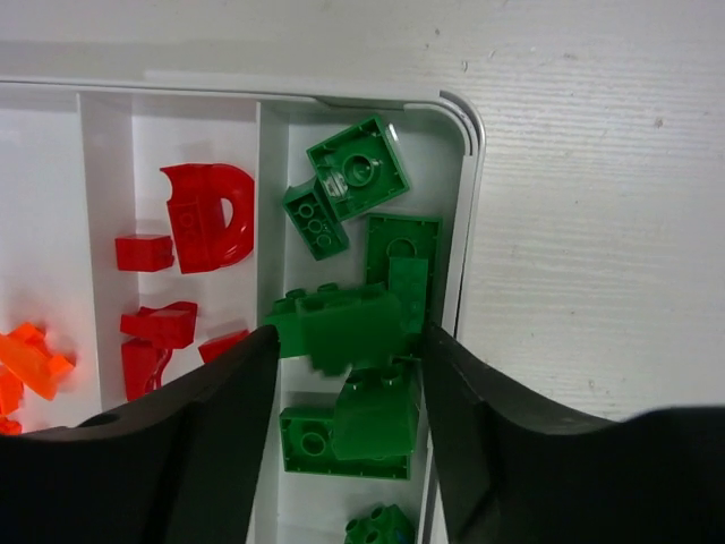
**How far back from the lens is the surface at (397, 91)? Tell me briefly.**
Looks like 156 mm.

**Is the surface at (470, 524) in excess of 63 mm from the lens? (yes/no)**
Yes.

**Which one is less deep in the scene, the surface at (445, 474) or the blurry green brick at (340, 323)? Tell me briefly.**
The surface at (445, 474) is nearer the lens.

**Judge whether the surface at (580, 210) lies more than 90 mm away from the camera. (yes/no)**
Yes.

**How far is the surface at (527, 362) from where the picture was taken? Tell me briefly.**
Roughly 214 mm from the viewpoint.

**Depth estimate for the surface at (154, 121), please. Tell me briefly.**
Roughly 213 mm.

